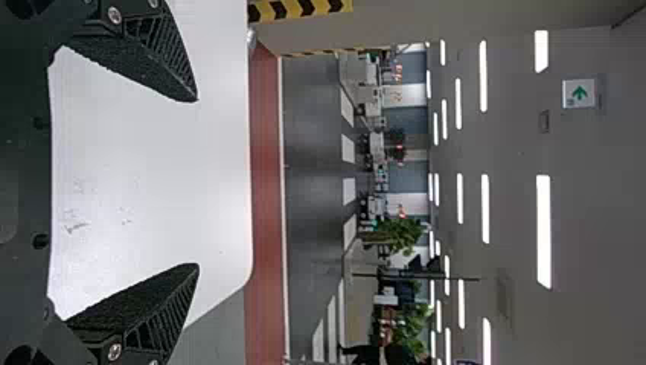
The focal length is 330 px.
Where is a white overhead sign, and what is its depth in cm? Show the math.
Pixel: (579, 88)
Edge pixels: (578, 79), (578, 107)
Span in the image = 107 − 79 = 28 px
Actual span ≈ 22.1 cm
Depth = focal length × actual span ÷ span in the image = 330 × 22.1 ÷ 28 = 260.5 cm
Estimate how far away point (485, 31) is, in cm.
254.1
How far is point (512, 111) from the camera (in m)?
4.62
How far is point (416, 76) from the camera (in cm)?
1119.0
